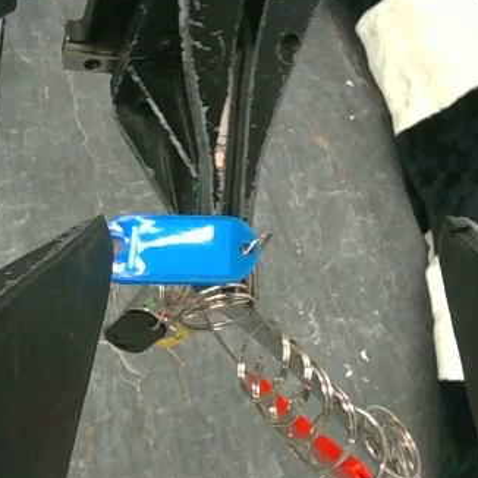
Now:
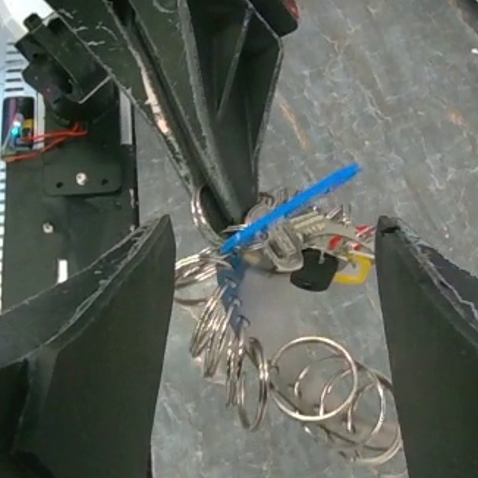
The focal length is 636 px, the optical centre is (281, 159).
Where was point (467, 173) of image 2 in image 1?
[325, 195]
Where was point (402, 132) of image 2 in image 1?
[271, 146]
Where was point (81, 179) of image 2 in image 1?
out of view
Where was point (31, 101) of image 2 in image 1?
out of view
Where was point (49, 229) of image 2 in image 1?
out of view
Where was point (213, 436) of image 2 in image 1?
hidden
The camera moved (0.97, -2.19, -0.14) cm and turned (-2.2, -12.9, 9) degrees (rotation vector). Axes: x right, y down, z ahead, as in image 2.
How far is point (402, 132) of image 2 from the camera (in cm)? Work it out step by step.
Match in image 1: (271, 146)
Lens distortion: small
Corrected for the turn = (271, 146) rotated by (2.2, 12.9, -9) degrees = (412, 111)
Parallax in y = 111 − 132 = -21 px
Pixels from centre = 111 − 159 = -48 px
Depth = (focal length × move down − pixels from centre × move ahead) ÷ parallax = (636 × (-2.19) − (-48) × (-0.14)) ÷ (-21) = (-1392.84 − 6.72) ÷ (-21) = -1399.56 ÷ (-21) = 66.6 cm
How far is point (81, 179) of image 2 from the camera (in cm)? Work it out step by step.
Match in image 1: out of view, so can't triangulate
Estimated depth ≈ 57.5 cm
